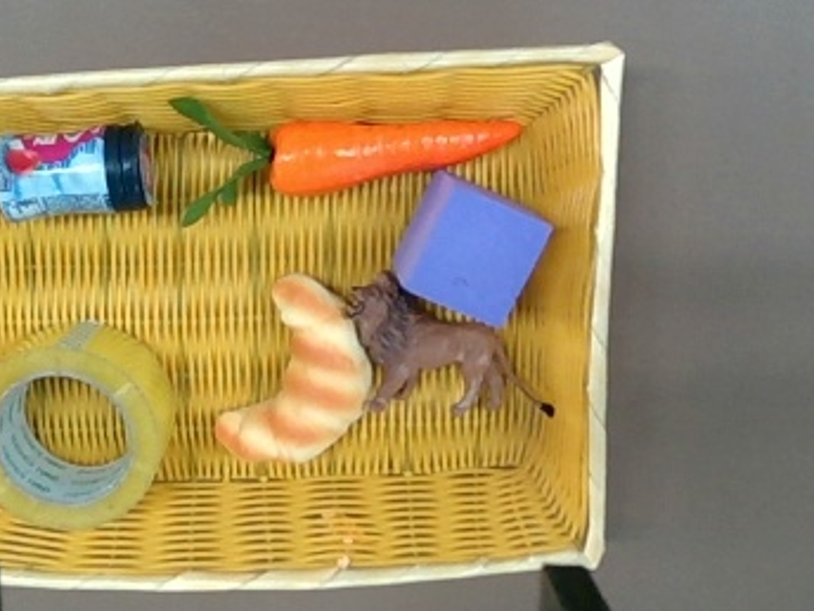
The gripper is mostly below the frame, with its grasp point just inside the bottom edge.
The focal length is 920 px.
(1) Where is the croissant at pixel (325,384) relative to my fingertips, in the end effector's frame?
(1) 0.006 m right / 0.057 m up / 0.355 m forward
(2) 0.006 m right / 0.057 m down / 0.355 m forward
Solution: (2)
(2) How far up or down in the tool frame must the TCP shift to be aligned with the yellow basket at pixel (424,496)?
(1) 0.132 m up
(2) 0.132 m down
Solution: (2)
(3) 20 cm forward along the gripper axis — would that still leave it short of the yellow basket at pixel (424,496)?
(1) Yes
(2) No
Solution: (1)
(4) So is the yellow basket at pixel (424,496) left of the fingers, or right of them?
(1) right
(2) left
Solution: (1)
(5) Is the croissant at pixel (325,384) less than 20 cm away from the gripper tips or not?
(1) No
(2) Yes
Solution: (1)
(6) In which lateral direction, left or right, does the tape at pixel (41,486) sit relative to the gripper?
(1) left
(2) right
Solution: (1)
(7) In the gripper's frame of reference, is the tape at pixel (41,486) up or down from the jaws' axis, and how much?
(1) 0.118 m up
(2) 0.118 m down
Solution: (2)
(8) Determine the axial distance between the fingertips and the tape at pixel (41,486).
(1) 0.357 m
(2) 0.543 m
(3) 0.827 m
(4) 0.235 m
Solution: (1)
